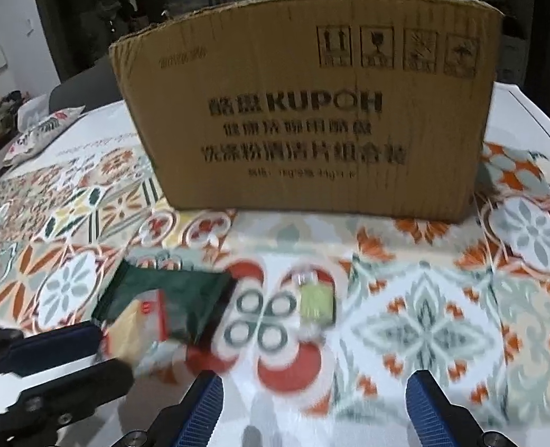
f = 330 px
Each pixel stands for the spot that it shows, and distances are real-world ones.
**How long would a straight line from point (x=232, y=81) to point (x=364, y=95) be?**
7.5 cm

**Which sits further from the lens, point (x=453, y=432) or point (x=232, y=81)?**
Point (x=232, y=81)

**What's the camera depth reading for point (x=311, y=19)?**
14.2 cm

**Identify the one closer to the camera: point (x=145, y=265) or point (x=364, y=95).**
Point (x=364, y=95)

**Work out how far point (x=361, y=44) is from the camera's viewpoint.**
14.5 cm

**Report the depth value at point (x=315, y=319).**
17.0 cm

